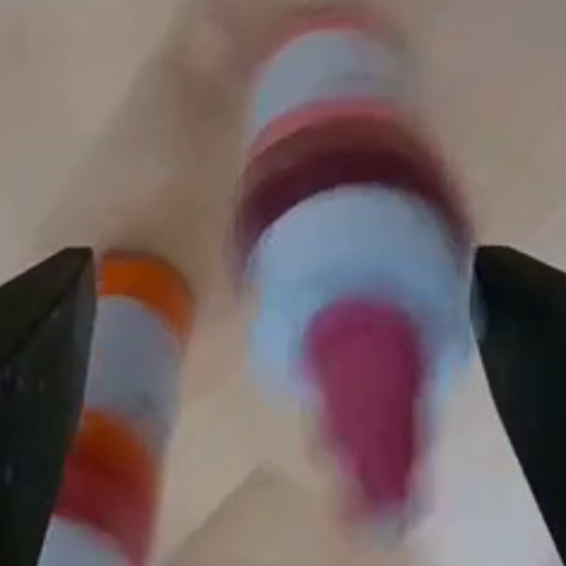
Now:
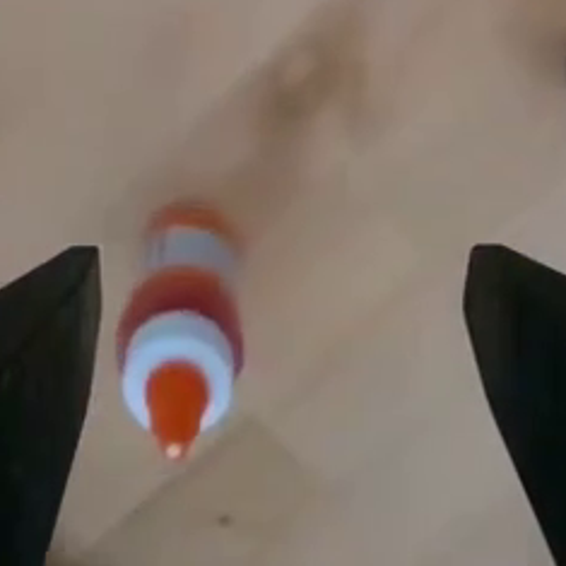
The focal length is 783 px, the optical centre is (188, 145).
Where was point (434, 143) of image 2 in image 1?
[437, 107]
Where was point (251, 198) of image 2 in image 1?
[193, 223]
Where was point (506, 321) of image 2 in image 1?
on the gripper
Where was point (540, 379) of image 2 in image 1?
on the gripper
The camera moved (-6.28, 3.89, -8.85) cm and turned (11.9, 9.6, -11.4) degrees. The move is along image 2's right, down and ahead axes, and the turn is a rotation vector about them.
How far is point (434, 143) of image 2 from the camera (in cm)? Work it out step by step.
Same point in image 1: (437, 107)
Lens distortion: small
Corrected for the turn = (437, 107) rotated by (-11.9, -9.6, 11.4) degrees = (288, 305)
Shift in y = 305 - 143 = 162 px
Pixels from centre = 305 - 145 = 160 px
Depth = (focal length · move down - pixels from centre · move ahead) / shift = (783 · 3.89 - 160 · (-8.85)) / 162 = (3045.87 - (-1416)) / 162 = 4461.87 / 162 = 27.5 cm
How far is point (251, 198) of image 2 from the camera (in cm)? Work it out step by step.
Same point in image 1: (193, 223)
Lens distortion: small
Corrected for the turn = (193, 223) rotated by (-11.9, -9.6, 11.4) degrees = (25, 381)
Shift in x = 25 - 251 = -226 px
Pixels from centre = 25 - 188 = -163 px
Depth = (focal length · move right - pixels from centre · move ahead) / shift = (783 · (-6.28) - (-163) · (-8.85)) / (-226) = (-4917.24 - 1442.55) / (-226) = -6359.79 / (-226) = 28.1 cm
